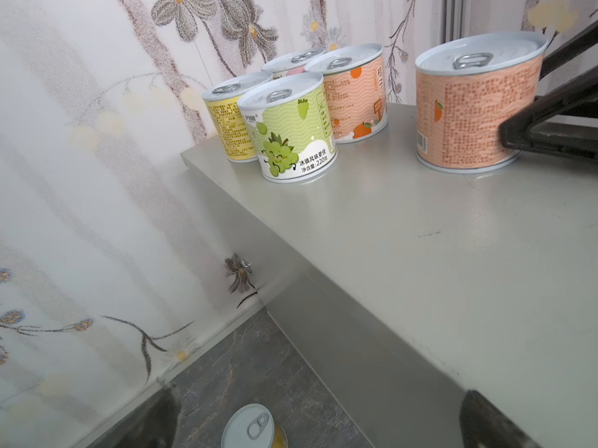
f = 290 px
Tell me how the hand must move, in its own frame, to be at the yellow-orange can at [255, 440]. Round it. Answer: Left by 8 centimetres, then down by 31 centimetres, then forward by 16 centimetres
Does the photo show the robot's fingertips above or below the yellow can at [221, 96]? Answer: Below
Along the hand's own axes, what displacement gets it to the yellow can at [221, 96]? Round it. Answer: Left by 9 centimetres, then up by 8 centimetres, then forward by 23 centimetres
